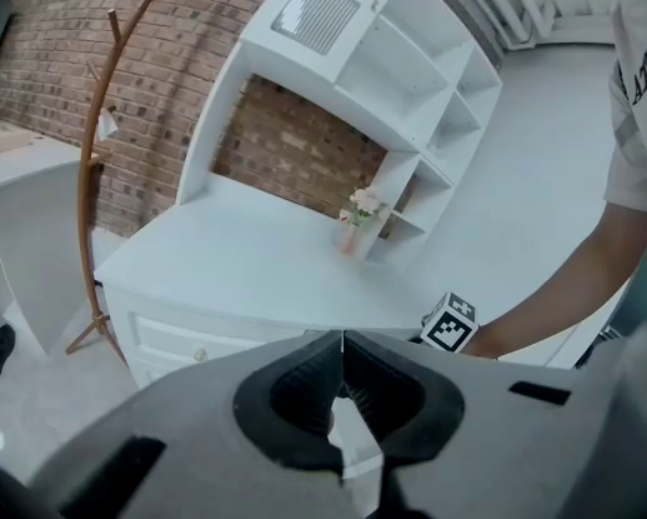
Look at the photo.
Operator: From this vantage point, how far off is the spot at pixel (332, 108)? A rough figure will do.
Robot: 59 centimetres
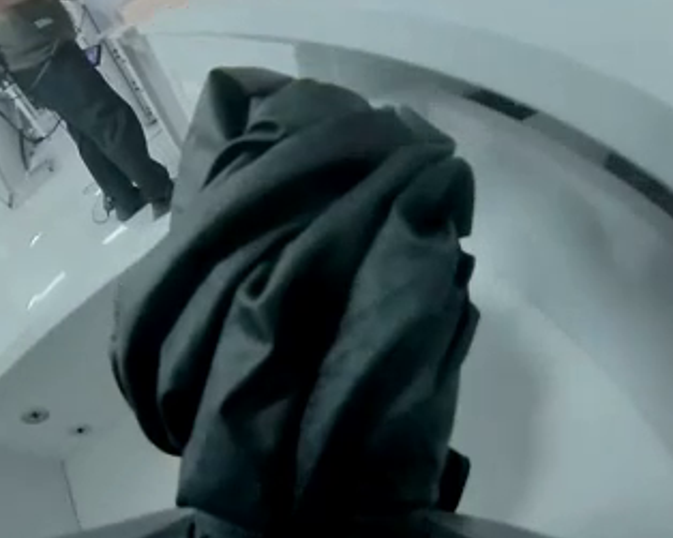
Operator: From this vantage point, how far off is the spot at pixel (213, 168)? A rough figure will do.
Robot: 9 centimetres
